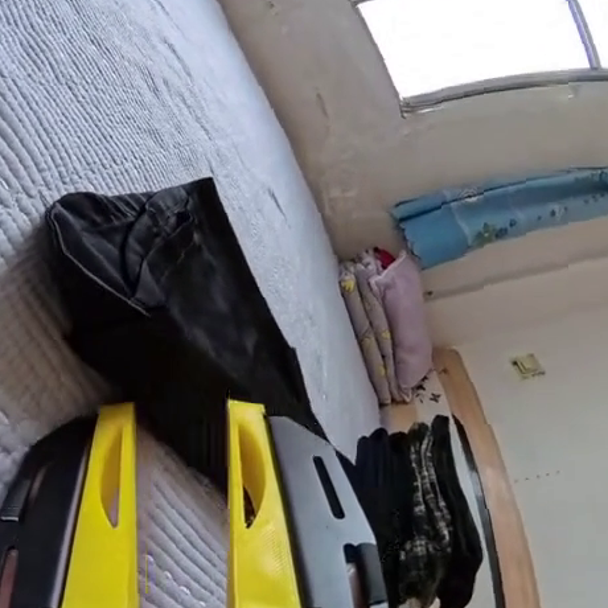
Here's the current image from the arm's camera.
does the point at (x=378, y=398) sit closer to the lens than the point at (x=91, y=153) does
No.
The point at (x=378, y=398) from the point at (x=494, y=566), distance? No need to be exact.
3 feet.
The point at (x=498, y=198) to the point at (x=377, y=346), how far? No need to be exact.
4 feet.
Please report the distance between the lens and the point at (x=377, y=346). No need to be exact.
6 feet.
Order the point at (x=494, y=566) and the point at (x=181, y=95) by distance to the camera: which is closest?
The point at (x=181, y=95).
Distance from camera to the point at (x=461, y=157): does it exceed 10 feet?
No.
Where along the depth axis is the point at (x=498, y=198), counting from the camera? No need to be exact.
7 feet.
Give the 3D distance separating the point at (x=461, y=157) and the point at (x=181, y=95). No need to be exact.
7 feet.
